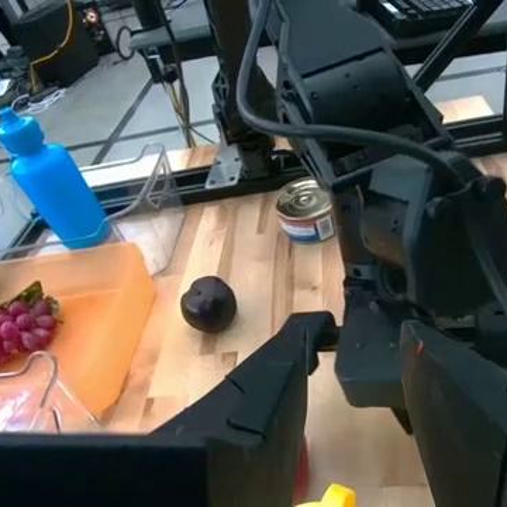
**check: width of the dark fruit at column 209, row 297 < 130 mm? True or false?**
true

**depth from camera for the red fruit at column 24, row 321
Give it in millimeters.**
I'd say 506 mm.

